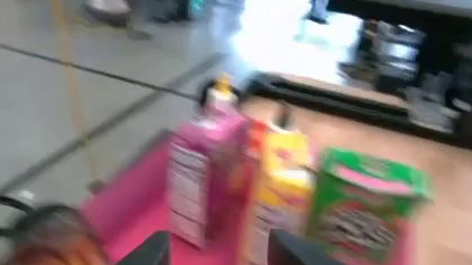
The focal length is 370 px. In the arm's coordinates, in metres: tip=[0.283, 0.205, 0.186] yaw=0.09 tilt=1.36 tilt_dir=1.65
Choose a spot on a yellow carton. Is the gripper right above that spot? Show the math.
Yellow carton: pixel (277, 202)
Going straight down, the gripper lands: below the image
Gap right in the image ~ 0.062 m
Gap up in the image ~ 0.134 m
Image right, in the arm's axes = (cos(yaw), sin(yaw)) = (cos(0.09), sin(0.09)) = (0.996, 0.090)
Image up, in the arm's axes = (-sin(yaw), cos(yaw)) = (-0.090, 0.996)
Move = gap right * image right + gap up * image up = 0.062 * (0.996, 0.090) + 0.134 * (-0.090, 0.996) = (0.050, 0.139) m
New position = tip + move = (0.283, 0.205) + (0.050, 0.139) = (0.333, 0.344) m
Distance to move = sqrt(0.050**2 + 0.139**2) = 0.148 m
Lined up (within 0.02 m)? 0.148 >= 0.02, so no
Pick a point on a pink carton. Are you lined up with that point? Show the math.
Pink carton: pixel (197, 180)
Going straight down, the gripper lands: below the image
Gap right in the image ~ 0.007 m
Gap up in the image ~ 0.186 m
Image right, in the arm's axes = (cos(yaw), sin(yaw)) = (cos(0.09), sin(0.09)) = (0.996, 0.090)
Image up, in the arm's axes = (-sin(yaw), cos(yaw)) = (-0.090, 0.996)
Move = gap right * image right + gap up * image up = 0.007 * (0.996, 0.090) + 0.186 * (-0.090, 0.996) = (-0.010, 0.186) m
New position = tip + move = (0.283, 0.205) + (-0.010, 0.186) = (0.273, 0.391) m
Distance to move = sqrt((-0.010)**2 + 0.186**2) = 0.186 m
Lined up (within 0.02 m)? 0.186 >= 0.02, so no
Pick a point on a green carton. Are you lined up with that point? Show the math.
Green carton: pixel (366, 207)
Going straight down, the gripper lands: below the image
Gap right in the image ~ 0.136 m
Gap up in the image ~ 0.145 m
Image right, in the arm's axes = (cos(yaw), sin(yaw)) = (cos(0.09), sin(0.09)) = (0.996, 0.090)
Image up, in the arm's axes = (-sin(yaw), cos(yaw)) = (-0.090, 0.996)
Move = gap right * image right + gap up * image up = 0.136 * (0.996, 0.090) + 0.145 * (-0.090, 0.996) = (0.122, 0.157) m
New position = tip + move = (0.283, 0.205) + (0.122, 0.157) = (0.405, 0.362) m
Distance to move = sqrt(0.122**2 + 0.157**2) = 0.199 m
Lined up (within 0.02 m)? 0.199 >= 0.02, so no
